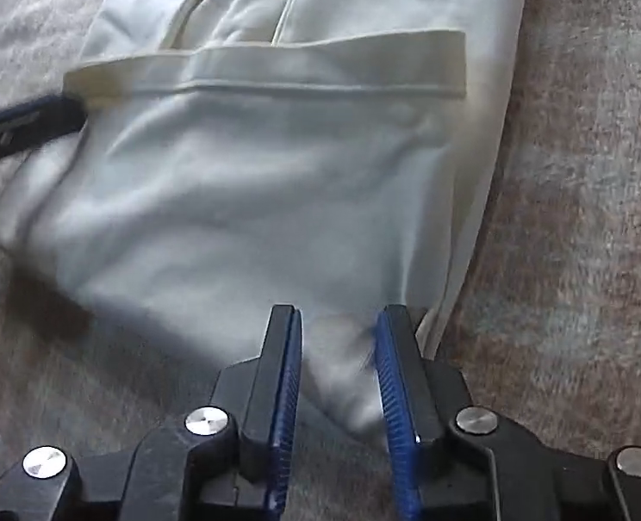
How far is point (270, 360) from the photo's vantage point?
0.100 metres

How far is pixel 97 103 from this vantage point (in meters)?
0.201

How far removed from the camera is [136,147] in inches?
7.18

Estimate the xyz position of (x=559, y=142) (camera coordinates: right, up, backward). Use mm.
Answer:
(59, 27, -118)

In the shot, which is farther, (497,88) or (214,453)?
(497,88)

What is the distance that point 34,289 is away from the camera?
20.2 cm

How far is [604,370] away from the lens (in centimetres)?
9.8

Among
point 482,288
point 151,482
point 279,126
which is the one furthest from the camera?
point 279,126

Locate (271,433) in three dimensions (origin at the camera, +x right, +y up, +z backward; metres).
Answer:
(-0.008, -0.027, -0.080)

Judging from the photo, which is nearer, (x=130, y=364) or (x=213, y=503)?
(x=213, y=503)

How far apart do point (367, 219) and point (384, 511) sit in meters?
0.073

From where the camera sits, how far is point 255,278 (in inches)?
5.56

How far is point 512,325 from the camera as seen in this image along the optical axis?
113mm

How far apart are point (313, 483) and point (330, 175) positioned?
0.081 metres

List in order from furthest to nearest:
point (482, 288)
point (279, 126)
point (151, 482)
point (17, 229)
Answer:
1. point (17, 229)
2. point (279, 126)
3. point (482, 288)
4. point (151, 482)

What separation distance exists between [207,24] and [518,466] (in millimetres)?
183

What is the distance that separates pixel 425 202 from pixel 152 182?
9.5cm

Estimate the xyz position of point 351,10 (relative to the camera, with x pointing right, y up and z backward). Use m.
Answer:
(0.010, 0.076, -0.149)

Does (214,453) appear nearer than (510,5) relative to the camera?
Yes

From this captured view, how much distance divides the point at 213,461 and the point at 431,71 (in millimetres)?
103

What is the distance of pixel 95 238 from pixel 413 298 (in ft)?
0.378

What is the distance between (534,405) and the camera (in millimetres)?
105

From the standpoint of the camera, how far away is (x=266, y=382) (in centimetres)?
9.3
